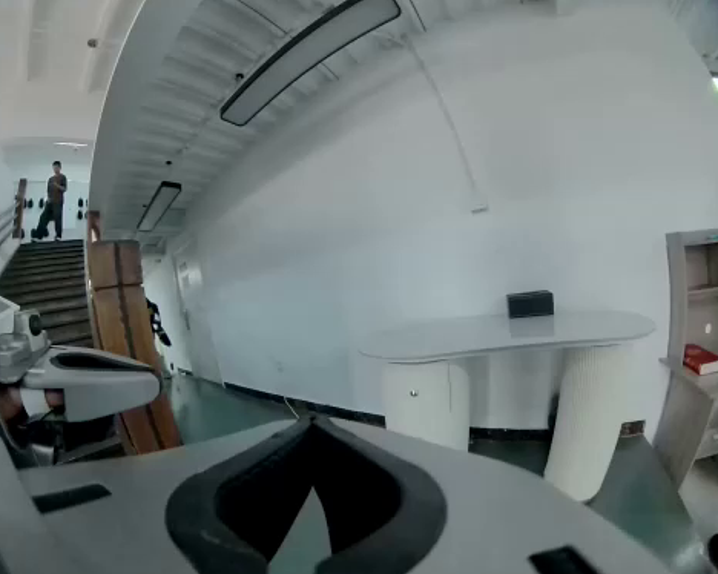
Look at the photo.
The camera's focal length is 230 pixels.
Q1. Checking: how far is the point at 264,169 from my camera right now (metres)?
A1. 1.936

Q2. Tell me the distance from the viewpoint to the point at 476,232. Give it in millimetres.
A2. 1214

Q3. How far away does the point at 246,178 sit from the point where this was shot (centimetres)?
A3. 207.4

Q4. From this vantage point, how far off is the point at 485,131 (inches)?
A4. 44.0

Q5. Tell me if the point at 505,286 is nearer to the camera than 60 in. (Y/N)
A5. Y

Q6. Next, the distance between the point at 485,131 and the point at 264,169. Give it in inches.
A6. 70.5

